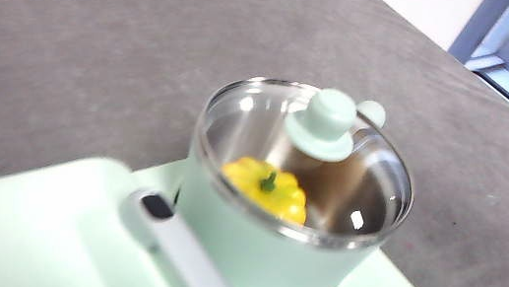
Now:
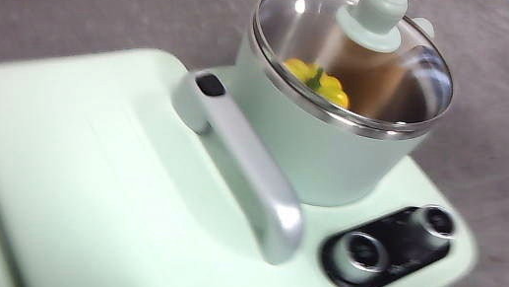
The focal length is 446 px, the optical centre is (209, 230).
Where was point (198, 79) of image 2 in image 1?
[145, 199]
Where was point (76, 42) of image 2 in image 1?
[20, 139]
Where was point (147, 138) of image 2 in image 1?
[91, 263]
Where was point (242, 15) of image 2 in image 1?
[194, 96]
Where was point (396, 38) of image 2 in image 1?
[348, 145]
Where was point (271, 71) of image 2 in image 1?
[218, 184]
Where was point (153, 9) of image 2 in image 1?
[101, 96]
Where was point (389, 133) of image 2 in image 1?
[348, 247]
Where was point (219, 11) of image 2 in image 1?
[169, 92]
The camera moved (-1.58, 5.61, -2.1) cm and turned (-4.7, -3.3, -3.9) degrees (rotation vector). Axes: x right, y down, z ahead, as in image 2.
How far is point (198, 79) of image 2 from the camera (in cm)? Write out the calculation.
In image 1: (145, 199)
Lens distortion: small
Corrected for the turn = (145, 199) rotated by (4.7, 3.3, 3.9) degrees = (174, 159)
Shift in y = 159 - 79 = 80 px
Pixels from centre = 159 - 230 = -71 px
Depth = (focal length · move down - pixels from centre · move ahead) / shift = (446 · 5.61 - (-71) · (-2.1)) / 80 = (2502.06 - 149.1) / 80 = 2352.96 / 80 = 29.4 cm
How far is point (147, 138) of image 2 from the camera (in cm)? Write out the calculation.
In image 1: (91, 263)
Lens distortion: small
Corrected for the turn = (91, 263) rotated by (4.7, 3.3, 3.9) degrees = (118, 219)
Shift in y = 219 - 138 = 81 px
Pixels from centre = 219 - 230 = -11 px
Depth = (focal length · move down - pixels from centre · move ahead) / shift = (446 · 5.61 - (-11) · (-2.1)) / 81 = (2502.06 - 23.1) / 81 = 2478.96 / 81 = 30.6 cm
